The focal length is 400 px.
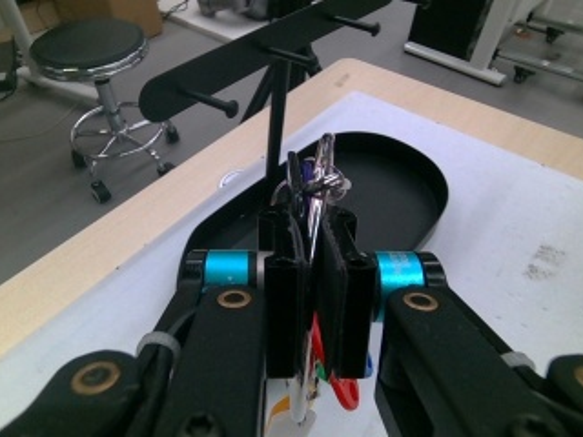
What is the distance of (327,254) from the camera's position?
0.302ft

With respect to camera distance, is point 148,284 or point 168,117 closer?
point 168,117

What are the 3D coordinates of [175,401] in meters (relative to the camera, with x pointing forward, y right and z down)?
(0.049, -0.015, 0.023)

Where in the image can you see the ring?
[323, 179]

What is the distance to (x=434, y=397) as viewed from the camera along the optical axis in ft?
0.183

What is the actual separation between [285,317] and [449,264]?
0.316m

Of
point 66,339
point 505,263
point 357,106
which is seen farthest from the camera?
point 357,106

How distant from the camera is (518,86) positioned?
184.2 centimetres

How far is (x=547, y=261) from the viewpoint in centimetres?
37.3

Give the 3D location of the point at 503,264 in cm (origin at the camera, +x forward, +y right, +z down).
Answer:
(36.9, 19.1, 4.2)

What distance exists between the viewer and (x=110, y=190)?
4.333 ft

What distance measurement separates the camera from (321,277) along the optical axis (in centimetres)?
9.5

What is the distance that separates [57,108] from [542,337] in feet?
6.153

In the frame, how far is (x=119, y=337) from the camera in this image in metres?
0.304

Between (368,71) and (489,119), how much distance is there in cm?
19.4

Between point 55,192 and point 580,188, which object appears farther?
point 55,192

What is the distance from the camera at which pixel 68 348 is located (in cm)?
29.6

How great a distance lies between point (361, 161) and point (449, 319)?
0.401 m
